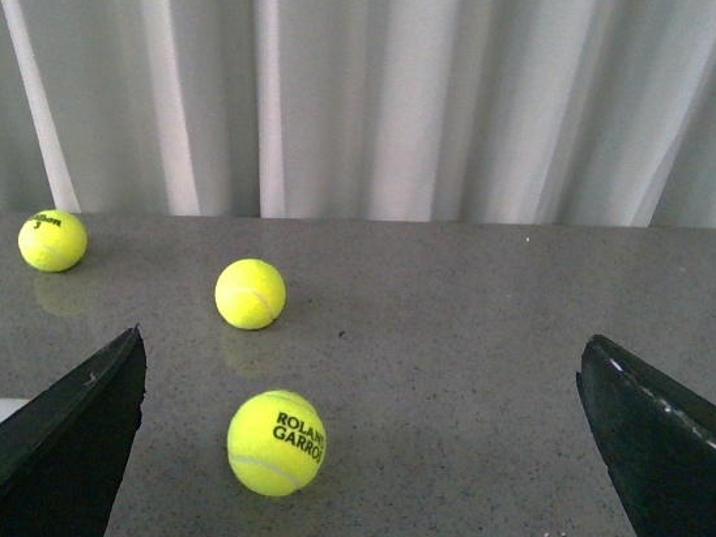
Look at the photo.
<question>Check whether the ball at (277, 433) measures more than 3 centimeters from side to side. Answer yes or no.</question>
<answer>yes</answer>
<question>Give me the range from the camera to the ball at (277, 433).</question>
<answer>Its depth is about 33.2 centimeters.</answer>
